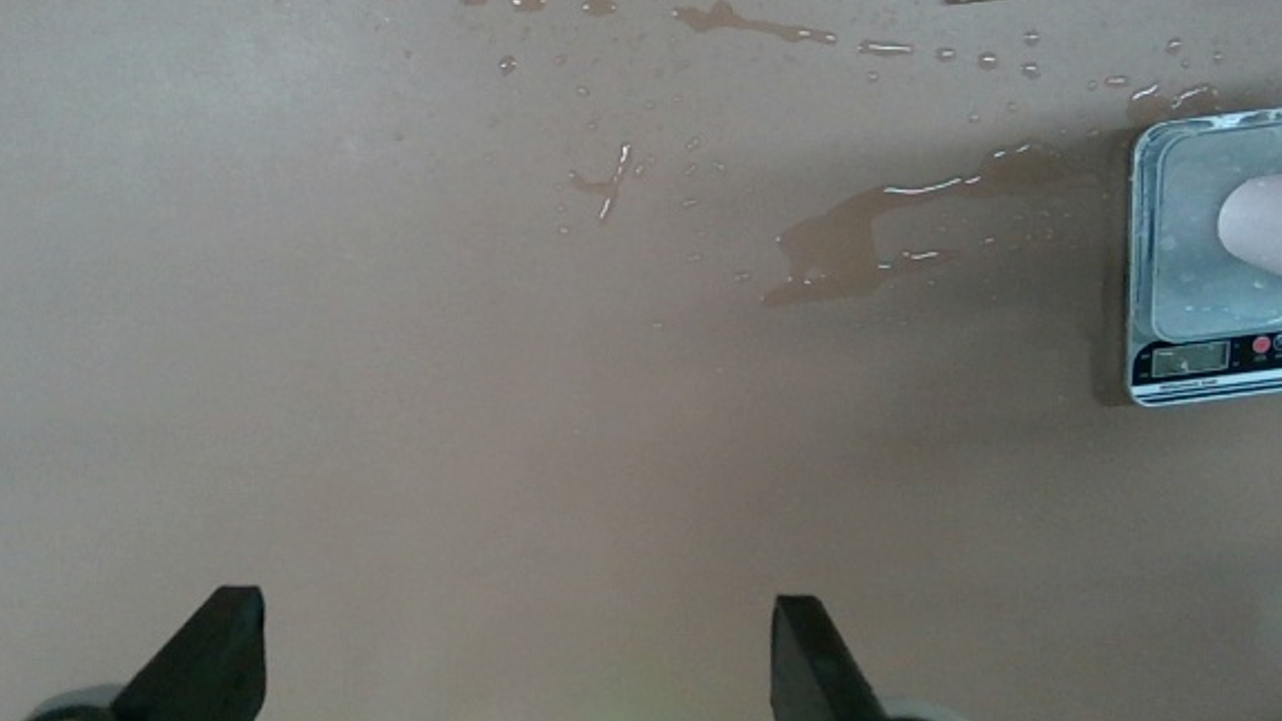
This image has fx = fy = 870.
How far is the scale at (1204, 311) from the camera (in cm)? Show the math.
True span ≈ 20.2 cm
Edges: (1203, 119), (1203, 400)
Span in pixels = 400 − 119 = 281 px
Depth = focal length × true span ÷ span in pixels = 870 × 20.2 ÷ 281 = 62.5 cm
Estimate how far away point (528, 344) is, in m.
0.628
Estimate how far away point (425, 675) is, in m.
0.693
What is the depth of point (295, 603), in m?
0.676
